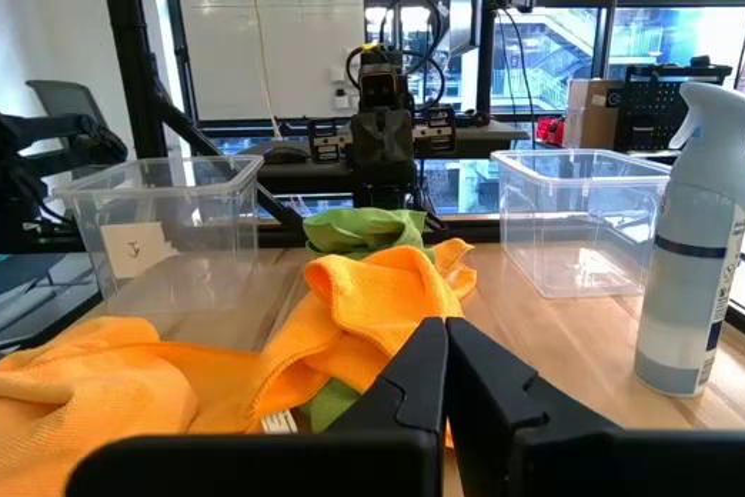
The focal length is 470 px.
What's the depth to the orange towel at (x=106, y=386)?
A) 192 millimeters
B) 296 millimeters
-> B
how long is the spray bottle at (x=705, y=206) actually, not in the image
A) 129 millimeters
B) 240 millimeters
-> B
Range to the spray bottle at (x=705, y=206)?
A) 676 millimeters
B) 330 millimeters
-> B
